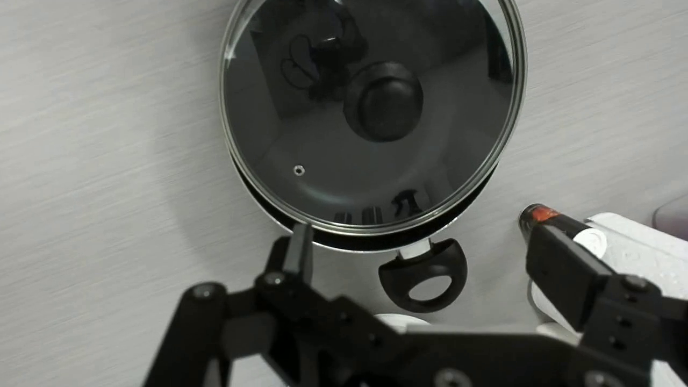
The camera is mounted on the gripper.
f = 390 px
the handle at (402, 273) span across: 3.3 inches.
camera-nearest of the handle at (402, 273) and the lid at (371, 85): The lid.
